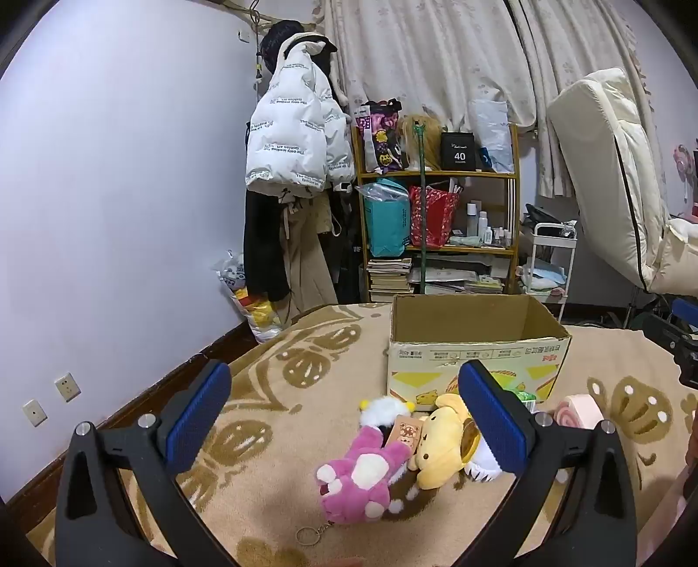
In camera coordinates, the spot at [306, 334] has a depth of 22.1 inches.
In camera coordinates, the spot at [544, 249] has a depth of 38.6 inches.
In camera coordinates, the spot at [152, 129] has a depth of 29.1 inches.
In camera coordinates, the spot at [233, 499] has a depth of 8.2 inches.
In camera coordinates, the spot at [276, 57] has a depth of 36.0 inches.
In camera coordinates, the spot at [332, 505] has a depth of 7.1 inches.
